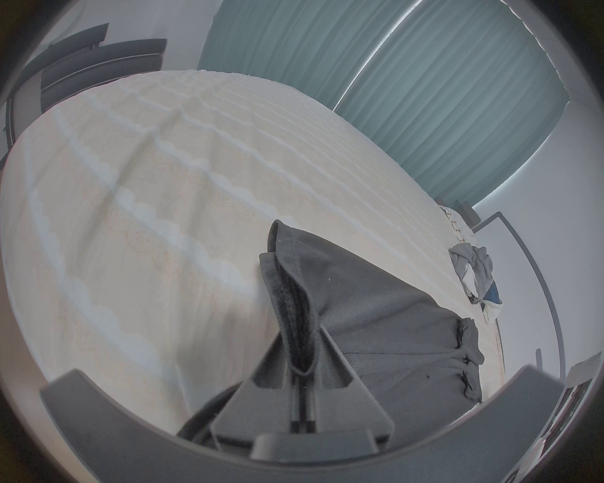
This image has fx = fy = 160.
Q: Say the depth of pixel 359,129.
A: 47.7 inches
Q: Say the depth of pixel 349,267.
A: 6.5 inches
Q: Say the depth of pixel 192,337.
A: 3.0 inches
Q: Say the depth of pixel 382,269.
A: 7.5 inches
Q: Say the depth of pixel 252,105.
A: 11.8 inches
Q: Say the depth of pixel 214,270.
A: 4.2 inches
